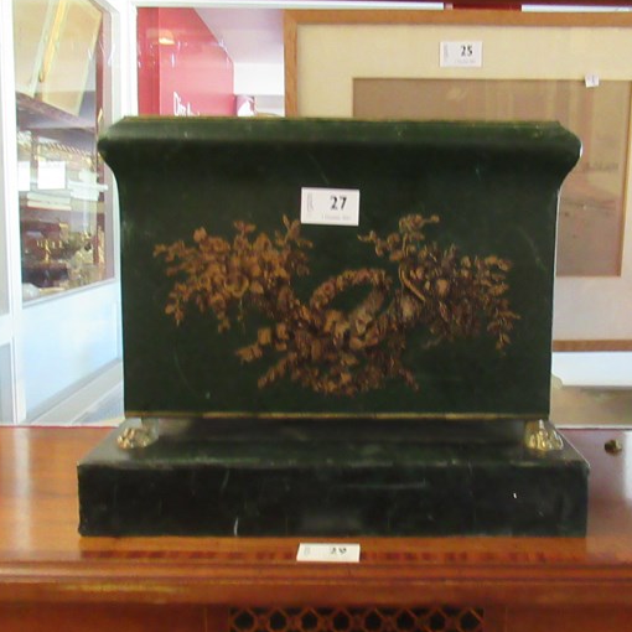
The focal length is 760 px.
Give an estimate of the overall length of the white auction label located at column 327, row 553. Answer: 47 mm.
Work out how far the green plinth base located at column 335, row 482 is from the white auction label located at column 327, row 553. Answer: 53 mm.
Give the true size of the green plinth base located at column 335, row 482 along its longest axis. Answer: 404 mm.
